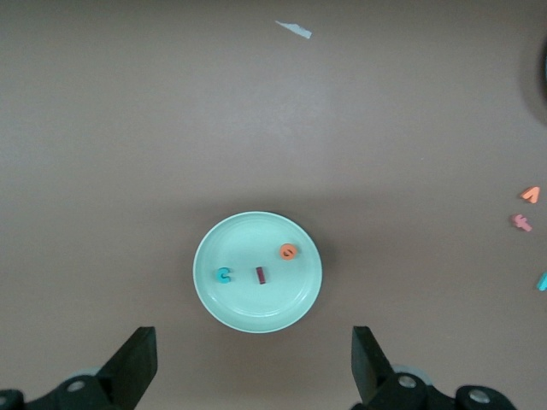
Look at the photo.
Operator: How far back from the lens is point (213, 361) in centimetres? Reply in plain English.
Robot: Its depth is about 56.3 cm.
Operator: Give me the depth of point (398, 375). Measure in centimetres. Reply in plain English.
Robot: Depth: 10.9 cm.
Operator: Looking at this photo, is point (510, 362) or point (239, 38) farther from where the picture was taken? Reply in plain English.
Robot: Point (510, 362) lies farther out.
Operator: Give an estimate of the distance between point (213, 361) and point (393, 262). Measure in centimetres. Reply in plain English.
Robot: Straight line: 34.5 cm.
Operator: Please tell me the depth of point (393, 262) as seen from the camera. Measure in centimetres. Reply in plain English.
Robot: Point (393, 262) sits about 53.0 cm away.
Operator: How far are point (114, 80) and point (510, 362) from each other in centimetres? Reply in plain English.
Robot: It's about 78.7 cm.
